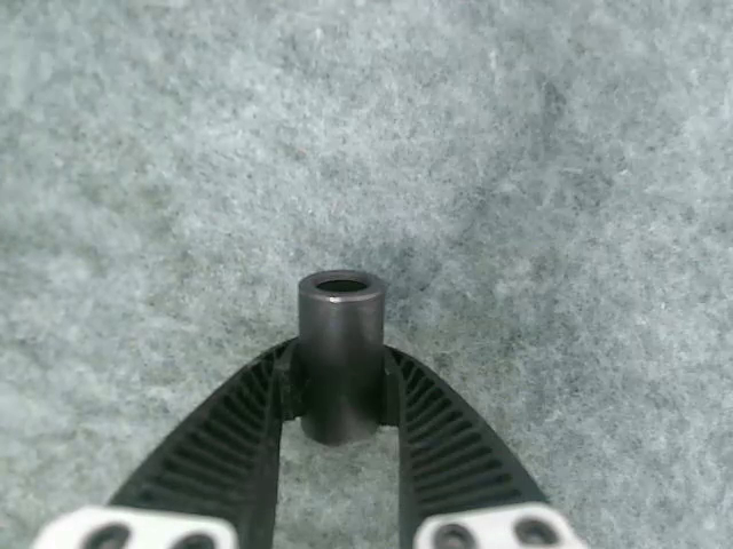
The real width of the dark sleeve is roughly 1.8 centimetres.
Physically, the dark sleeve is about 3.9 centimetres in length.
